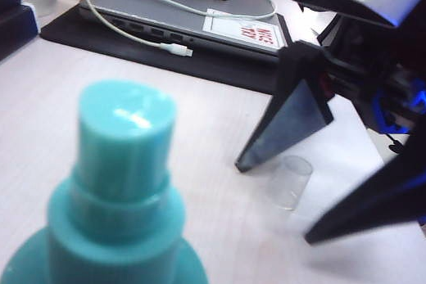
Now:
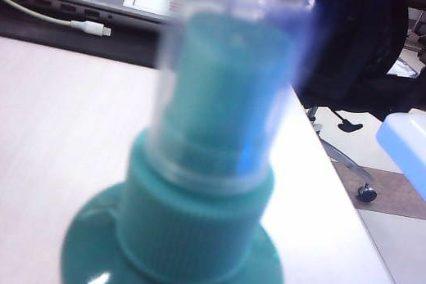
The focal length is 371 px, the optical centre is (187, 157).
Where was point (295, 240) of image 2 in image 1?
hidden
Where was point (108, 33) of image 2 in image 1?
[190, 54]
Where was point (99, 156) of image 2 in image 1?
[193, 156]
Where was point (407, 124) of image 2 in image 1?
out of view
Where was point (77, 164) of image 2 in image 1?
[178, 160]
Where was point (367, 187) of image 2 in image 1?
hidden
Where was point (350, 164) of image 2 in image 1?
hidden
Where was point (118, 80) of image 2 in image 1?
[201, 94]
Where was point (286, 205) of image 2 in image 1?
hidden
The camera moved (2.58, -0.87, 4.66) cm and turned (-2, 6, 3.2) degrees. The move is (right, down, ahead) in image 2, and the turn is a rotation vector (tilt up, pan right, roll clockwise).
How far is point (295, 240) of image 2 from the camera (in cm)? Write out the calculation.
Same point in image 1: hidden, so can't triangulate
Estimated depth ≈ 18.6 cm
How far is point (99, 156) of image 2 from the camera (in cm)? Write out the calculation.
Same point in image 1: (193, 156)
Lens distortion: small
Without the rotation = (193, 156) rotated by (2, -6, -3.2) degrees = (154, 144)
Shift in x = 154 − 99 = 55 px
Pixels from centre = 154 − 187 = -33 px
Depth = (focal length × move right − pixels from centre × move ahead) ÷ shift = (371 × 2.58 − (-33) × 4.66) ÷ 55 = (957.18 − (-153.78)) ÷ 55 = 1110.96 ÷ 55 = 20.2 cm
